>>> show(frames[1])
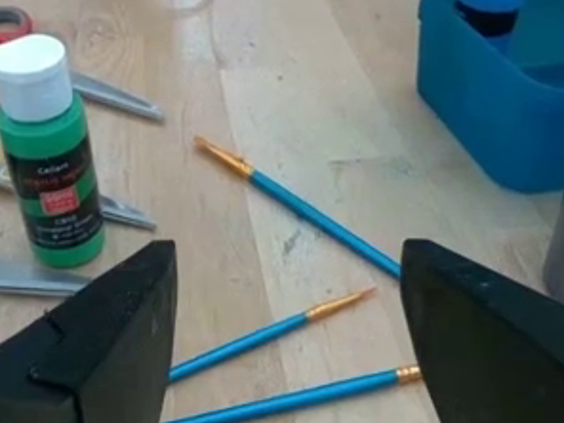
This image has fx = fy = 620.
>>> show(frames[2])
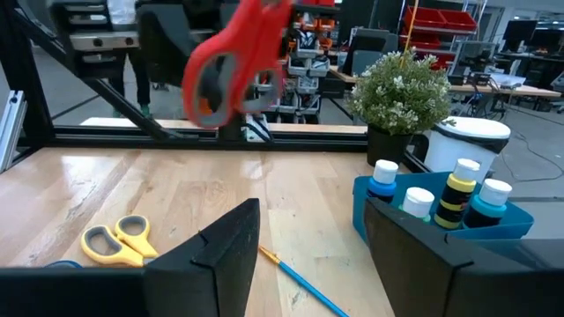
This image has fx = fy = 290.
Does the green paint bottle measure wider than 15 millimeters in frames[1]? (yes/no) yes
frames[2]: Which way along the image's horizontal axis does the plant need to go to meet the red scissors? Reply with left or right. left
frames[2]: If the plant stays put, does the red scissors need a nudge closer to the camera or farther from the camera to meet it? farther
